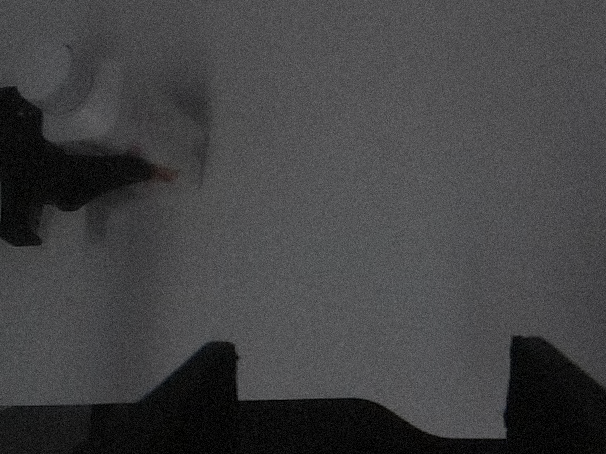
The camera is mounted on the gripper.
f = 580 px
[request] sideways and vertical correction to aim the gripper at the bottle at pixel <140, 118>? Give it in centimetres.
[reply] 14.2cm to the left, then 0.3cm up.
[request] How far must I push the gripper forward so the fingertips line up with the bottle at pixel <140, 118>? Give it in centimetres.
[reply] 27.8cm.
